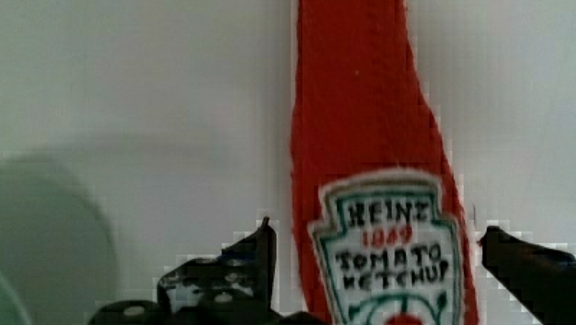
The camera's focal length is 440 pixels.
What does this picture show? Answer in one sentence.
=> A red, ketchup-bottle-shaped item with a Heinz Tomato Ketchup label lies on a pale surface between dark gripper parts.
What's the distance from my viewpoint to the spot at pixel [539, 75] (metres)? Just the number.
=> 0.204
Judging from the image, how far is the spot at pixel [461, 49] from the Ketchup at pixel [372, 168] (metres)? Just the number.
=> 0.082
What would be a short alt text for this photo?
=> Gripper near a red ketchup-bottle-shaped item
If I'm looking through this camera, how far away is the Ketchup at pixel [372, 168] (metres)? Just the number.
=> 0.165
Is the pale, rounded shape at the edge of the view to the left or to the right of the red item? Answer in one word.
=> Left
